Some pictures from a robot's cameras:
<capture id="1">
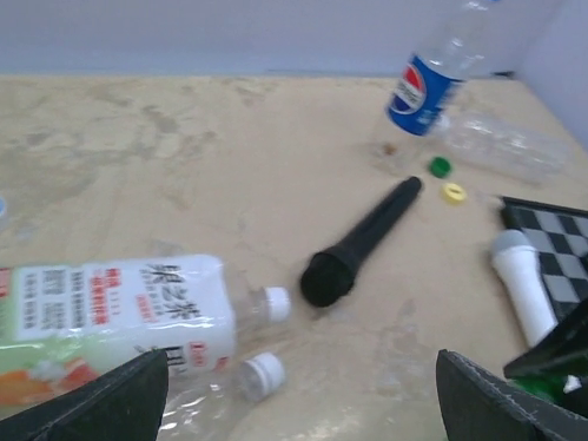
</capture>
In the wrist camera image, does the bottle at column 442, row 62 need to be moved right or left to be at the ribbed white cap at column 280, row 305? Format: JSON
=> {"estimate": "left"}
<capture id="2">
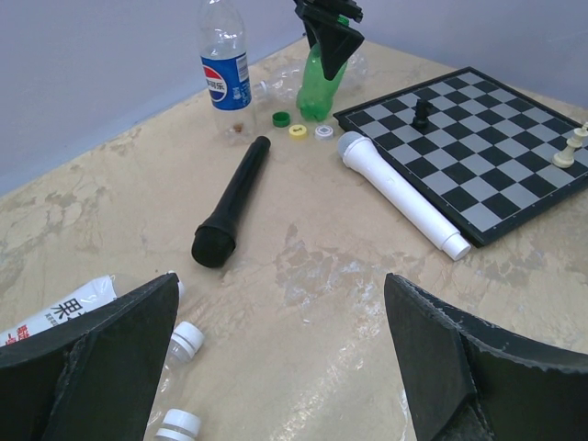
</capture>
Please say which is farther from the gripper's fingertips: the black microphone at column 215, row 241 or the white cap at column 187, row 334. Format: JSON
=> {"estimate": "black microphone"}
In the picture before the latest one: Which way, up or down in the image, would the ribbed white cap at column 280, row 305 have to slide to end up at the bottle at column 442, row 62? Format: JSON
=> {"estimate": "up"}
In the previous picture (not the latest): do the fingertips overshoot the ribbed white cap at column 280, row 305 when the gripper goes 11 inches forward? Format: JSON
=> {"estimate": true}
